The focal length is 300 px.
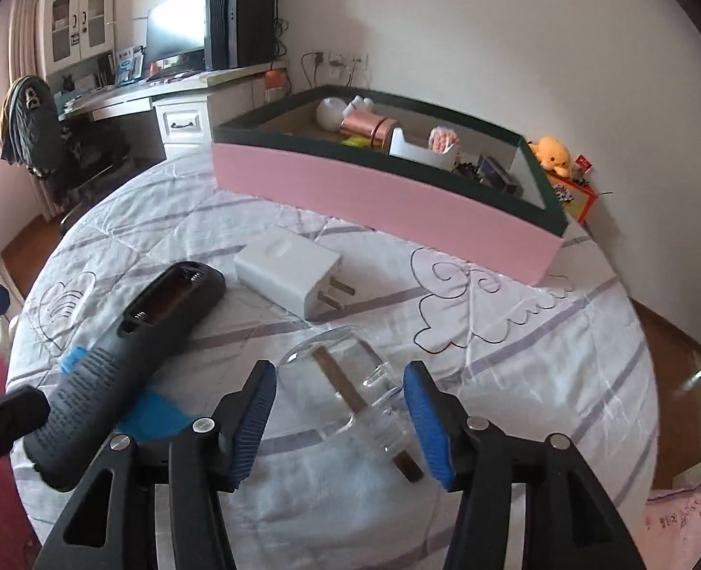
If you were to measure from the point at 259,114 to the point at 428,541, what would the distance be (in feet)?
1.108

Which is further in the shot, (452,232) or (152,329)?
(452,232)

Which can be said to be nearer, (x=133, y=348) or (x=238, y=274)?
(x=133, y=348)

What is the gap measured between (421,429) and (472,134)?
37.0 cm

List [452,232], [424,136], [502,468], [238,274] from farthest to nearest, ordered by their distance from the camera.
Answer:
[424,136], [452,232], [238,274], [502,468]

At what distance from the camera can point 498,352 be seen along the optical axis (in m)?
0.150

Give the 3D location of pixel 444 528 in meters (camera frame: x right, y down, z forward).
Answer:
(0.040, 0.098, 0.087)

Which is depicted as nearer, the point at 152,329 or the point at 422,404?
the point at 422,404

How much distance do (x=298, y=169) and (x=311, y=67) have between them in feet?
4.062

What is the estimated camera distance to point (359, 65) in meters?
1.016

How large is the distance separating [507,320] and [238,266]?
16.3 cm

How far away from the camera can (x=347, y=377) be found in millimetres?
107

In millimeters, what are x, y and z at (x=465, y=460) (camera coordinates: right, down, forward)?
(31, 45, 64)

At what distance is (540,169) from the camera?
226 mm

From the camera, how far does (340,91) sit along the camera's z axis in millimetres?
350

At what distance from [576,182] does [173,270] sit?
132.3 centimetres

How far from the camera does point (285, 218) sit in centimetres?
21.3

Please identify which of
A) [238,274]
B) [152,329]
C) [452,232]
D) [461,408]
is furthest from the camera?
[452,232]

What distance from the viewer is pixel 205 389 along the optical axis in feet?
0.395

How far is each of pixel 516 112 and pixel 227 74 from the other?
111.7 centimetres

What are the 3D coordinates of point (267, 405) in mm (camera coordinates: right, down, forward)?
(-30, 44, 99)

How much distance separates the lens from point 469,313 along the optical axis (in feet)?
0.551

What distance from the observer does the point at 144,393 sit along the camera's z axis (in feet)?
0.348
